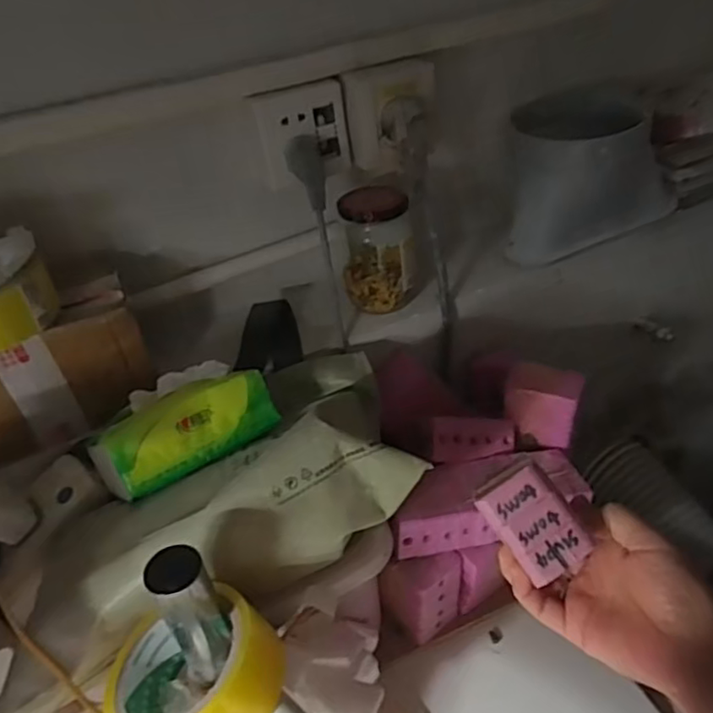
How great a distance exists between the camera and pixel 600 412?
0.92 metres

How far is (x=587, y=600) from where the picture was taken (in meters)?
0.38

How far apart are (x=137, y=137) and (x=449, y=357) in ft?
1.29

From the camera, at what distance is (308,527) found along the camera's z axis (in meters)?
0.41

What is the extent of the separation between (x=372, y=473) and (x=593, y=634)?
169mm

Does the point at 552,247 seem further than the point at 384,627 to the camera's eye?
Yes

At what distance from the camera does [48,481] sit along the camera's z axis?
53.3cm

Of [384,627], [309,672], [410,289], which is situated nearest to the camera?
[309,672]

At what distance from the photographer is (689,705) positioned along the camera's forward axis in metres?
0.31

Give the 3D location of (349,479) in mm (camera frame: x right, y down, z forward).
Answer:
(-5, 84, 424)

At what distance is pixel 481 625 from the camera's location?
0.61 m

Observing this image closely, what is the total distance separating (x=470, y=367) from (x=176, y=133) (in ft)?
1.34

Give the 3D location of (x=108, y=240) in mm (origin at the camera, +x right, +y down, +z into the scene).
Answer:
(-240, -113, 621)

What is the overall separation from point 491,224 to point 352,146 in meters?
0.24

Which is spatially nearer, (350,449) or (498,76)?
(350,449)

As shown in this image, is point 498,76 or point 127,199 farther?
point 498,76

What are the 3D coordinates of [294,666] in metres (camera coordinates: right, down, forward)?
(-0.041, 0.208, 0.413)

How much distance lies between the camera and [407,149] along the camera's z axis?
612 millimetres

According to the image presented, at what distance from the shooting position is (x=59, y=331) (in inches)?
20.40

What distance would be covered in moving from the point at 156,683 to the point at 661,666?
11.95 inches

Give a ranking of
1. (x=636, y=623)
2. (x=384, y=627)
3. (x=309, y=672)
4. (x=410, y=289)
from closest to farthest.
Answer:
(x=636, y=623)
(x=309, y=672)
(x=384, y=627)
(x=410, y=289)

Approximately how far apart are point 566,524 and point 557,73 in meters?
0.60

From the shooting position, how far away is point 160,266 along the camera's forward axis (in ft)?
2.09
